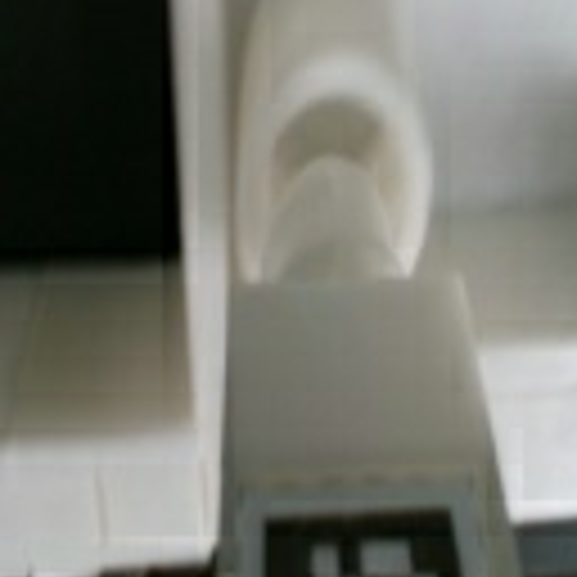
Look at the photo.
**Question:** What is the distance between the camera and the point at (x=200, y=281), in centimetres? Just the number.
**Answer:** 11.8

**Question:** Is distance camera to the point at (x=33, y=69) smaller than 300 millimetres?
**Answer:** Yes

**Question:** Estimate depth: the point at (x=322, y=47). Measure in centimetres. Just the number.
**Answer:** 11.2

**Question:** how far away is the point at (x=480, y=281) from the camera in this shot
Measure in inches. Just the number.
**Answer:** 6.0

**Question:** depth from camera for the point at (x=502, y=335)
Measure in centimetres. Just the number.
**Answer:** 14.3

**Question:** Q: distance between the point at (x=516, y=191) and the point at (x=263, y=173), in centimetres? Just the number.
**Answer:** 7.0

